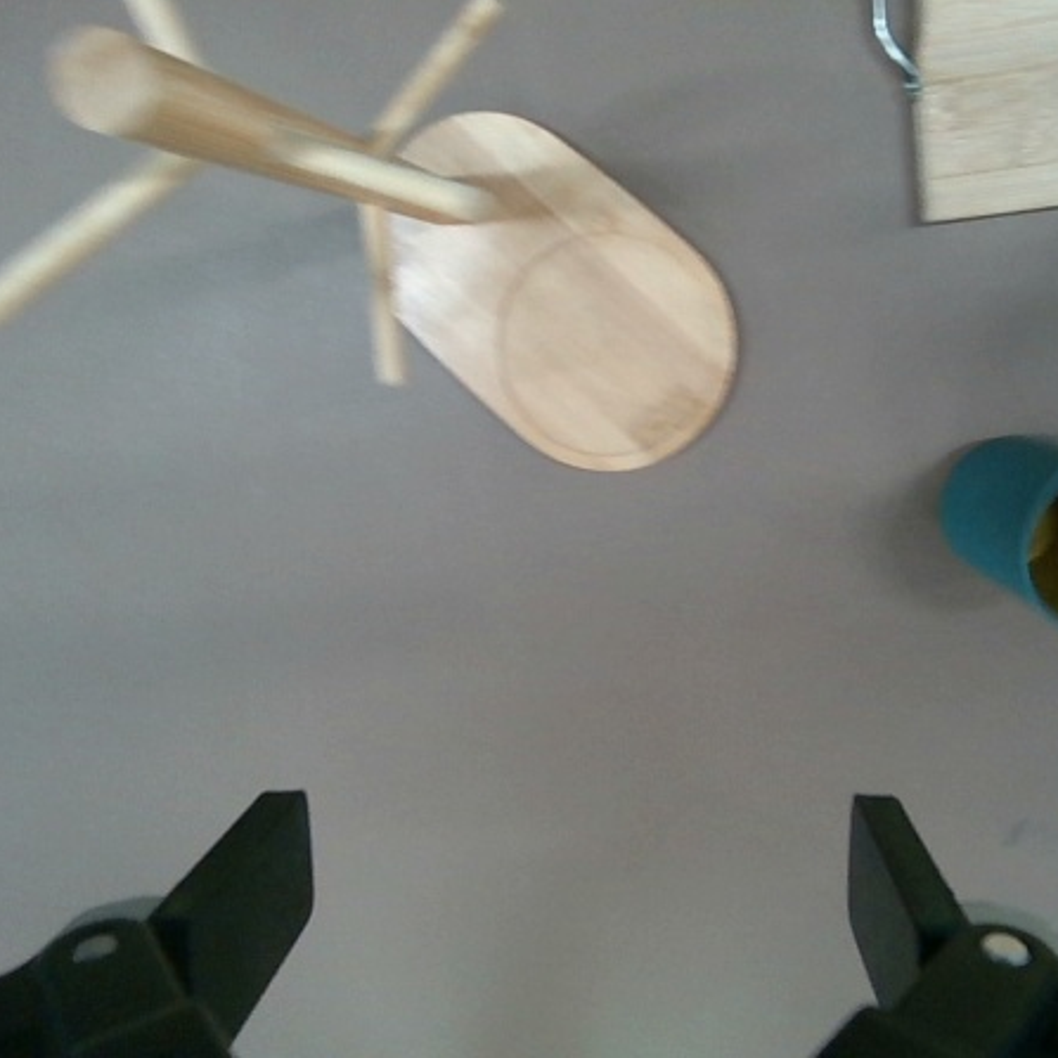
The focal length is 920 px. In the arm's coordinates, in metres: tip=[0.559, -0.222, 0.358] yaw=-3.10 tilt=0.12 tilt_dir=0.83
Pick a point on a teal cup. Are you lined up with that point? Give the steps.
Teal cup: pixel (1037, 507)
Where the gripper would land: (675, 496)
Offset right in the picture ≈ 0.165 m
Offset up in the picture ≈ 0.013 m
Picture right, in the arm's axes = (cos(yaw), sin(yaw)) = (cos(-3.10), sin(-3.10)) = (-0.999, -0.042)
Picture up, in the arm's axes = (-sin(yaw), cos(yaw)) = (0.042, -0.999)
Move = offset right · picture right + offset up · picture up = 0.165 · (-0.999, -0.042) + 0.013 · (0.042, -0.999) = (-0.164, -0.020) m
Target = tip + move = (0.559, -0.222) + (-0.164, -0.020) = (0.395, -0.242) m
Length of the move = √((-0.164)² + (-0.020)²) = 0.165 m
Lined up (within 0.02 m)? 0.165 ≥ 0.02, so no
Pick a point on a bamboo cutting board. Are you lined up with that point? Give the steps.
Bamboo cutting board: pixel (1052, 105)
Where the gripper would land: (675, 496)
Offset right in the picture ≈ 0.190 m
Offset up in the picture ≈ 0.199 m
Picture right, in the arm's axes = (cos(yaw), sin(yaw)) = (cos(-3.10), sin(-3.10)) = (-0.999, -0.042)
Picture up, in the arm's axes = (-sin(yaw), cos(yaw)) = (0.042, -0.999)
Move = offset right · picture right + offset up · picture up = 0.190 · (-0.999, -0.042) + 0.199 · (0.042, -0.999) = (-0.181, -0.207) m
Target = tip + move = (0.559, -0.222) + (-0.181, -0.207) = (0.378, -0.429) m
Length of the move = √((-0.181)² + (-0.207)²) = 0.275 m
Lined up (within 0.02 m)? 0.275 ≥ 0.02, so no
